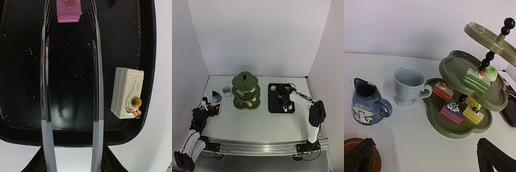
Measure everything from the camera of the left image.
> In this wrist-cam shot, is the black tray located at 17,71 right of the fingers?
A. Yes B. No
B
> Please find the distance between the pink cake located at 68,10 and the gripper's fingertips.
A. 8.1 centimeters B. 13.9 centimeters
B
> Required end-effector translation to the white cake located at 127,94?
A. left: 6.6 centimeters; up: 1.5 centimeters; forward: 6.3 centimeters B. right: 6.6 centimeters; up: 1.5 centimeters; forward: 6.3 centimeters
B
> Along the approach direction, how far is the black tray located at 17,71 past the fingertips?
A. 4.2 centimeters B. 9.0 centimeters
B
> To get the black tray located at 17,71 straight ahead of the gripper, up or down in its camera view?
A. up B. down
A
